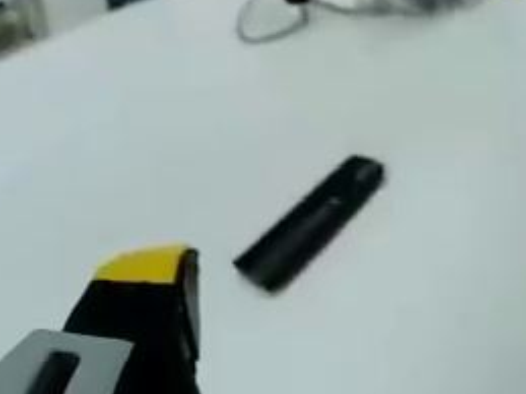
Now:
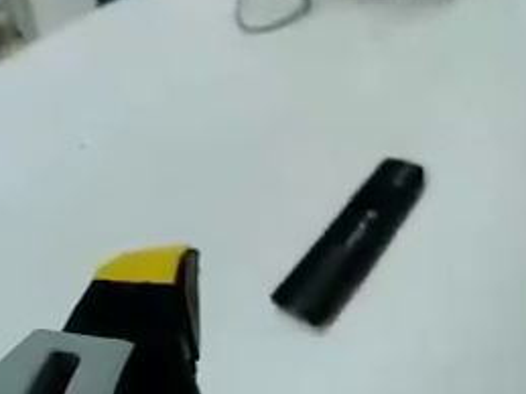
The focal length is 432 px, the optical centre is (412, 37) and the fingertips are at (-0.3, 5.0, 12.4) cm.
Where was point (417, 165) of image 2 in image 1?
[378, 163]
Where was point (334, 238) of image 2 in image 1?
[296, 218]
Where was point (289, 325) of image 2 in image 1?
[249, 291]
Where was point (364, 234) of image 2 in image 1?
[325, 217]
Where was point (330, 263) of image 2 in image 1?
[291, 238]
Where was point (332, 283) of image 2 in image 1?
[291, 256]
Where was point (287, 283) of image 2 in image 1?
[250, 252]
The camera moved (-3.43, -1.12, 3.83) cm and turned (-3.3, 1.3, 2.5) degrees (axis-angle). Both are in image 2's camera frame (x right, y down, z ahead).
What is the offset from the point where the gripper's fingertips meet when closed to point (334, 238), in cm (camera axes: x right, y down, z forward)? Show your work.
Same point in image 1: (296, 218)
Lens distortion: large, but it mostly cancels out here
With the camera's turn undone = (296, 218) rotated by (3.3, -1.3, -2.5) degrees = (296, 195)
Parallax in y = 195 - 238 = -43 px
Pixels from centre = 195 - 37 = 158 px
Depth = (focal length · move down - pixels from centre · move ahead) / parallax = (432 · (-1.12) - 158 · 3.83) / (-43) = (-483.84 - 605.14) / (-43) = -1088.98 / (-43) = 25.3 cm
Right of the camera ≈ -5.0 cm
Down from the camera ≈ 12.9 cm
Offset = (right, down, depth) - fingertips = (-5.0, 12.9, 25.3) - (-0.3, 5.0, 12.4) = (-4.7, 7.9, 12.9) cm
Is that point where the fingertips would close? no
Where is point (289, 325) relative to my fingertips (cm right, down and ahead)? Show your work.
Same point in image 1: (249, 291)
Lens distortion: too large to triangulate
Estimated depth ≈ 21.0 cm
Right of the camera ≈ -7.4 cm
Down from the camera ≈ 17.3 cm
Offset = (right, down, depth) - fingertips = (-7.4, 17.3, 21.0) - (-0.3, 5.0, 12.4) = (-7.1, 12.3, 8.6) cm
Is that point where the fingertips would close? no
